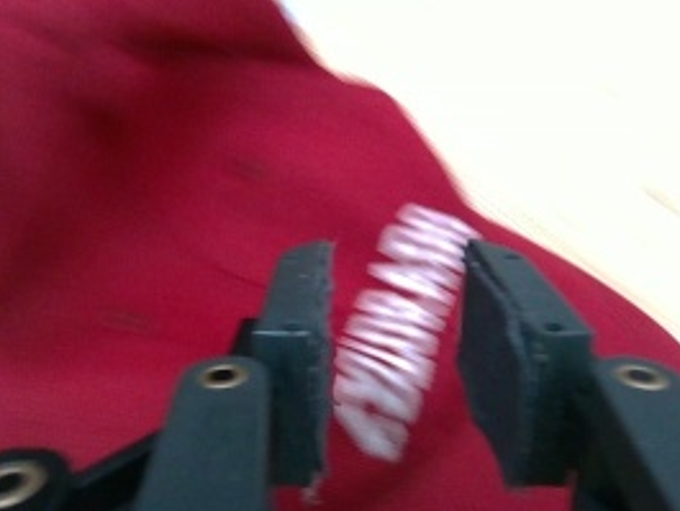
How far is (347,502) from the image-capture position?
0.526ft

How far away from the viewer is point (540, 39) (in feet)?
1.050

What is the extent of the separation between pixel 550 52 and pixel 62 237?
0.270 metres

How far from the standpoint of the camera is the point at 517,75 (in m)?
0.298

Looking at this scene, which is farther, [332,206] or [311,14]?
[311,14]

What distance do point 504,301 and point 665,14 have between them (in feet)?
1.188

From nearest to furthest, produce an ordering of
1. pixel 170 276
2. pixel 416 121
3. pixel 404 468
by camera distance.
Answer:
pixel 404 468 < pixel 170 276 < pixel 416 121

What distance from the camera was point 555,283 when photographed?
0.214m

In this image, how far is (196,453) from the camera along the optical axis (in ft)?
0.186

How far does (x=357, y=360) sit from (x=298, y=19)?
210 millimetres

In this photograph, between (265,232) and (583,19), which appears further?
(583,19)

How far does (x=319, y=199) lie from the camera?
0.213 meters

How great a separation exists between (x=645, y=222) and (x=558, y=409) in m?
0.203

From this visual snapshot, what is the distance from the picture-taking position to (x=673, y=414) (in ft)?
0.201

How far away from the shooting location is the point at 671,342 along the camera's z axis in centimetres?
20.4

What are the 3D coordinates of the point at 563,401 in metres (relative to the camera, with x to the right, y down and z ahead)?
(0.030, 0.020, 0.074)

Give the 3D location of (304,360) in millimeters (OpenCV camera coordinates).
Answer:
(-5, 14, 74)

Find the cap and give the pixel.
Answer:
[98,201]
